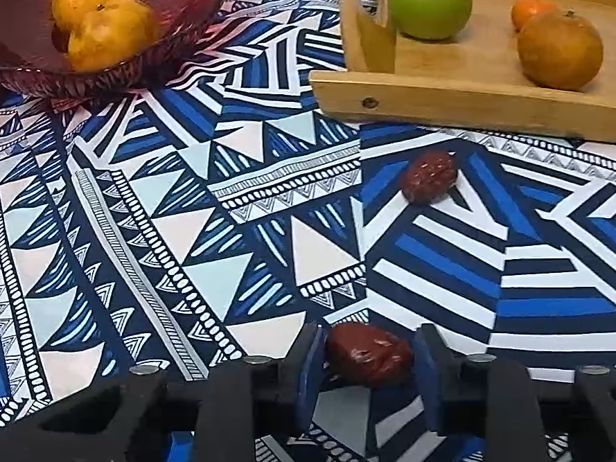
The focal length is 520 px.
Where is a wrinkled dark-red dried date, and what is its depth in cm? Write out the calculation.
Pixel: (429, 176)
Edge pixels: (402, 193), (454, 162)
Apparent size = sqrt((454 - 402)**2 + (193 - 162)**2) = 61 px
Real size ~ 2.8 cm
Distance = focal length * real size / apparent size = 520 * 2.8 / 61 = 23.9 cm
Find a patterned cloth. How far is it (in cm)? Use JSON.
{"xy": [179, 226], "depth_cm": 22.6}
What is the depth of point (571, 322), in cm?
19.1
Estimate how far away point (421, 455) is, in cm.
14.6
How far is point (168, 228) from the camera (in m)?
0.23
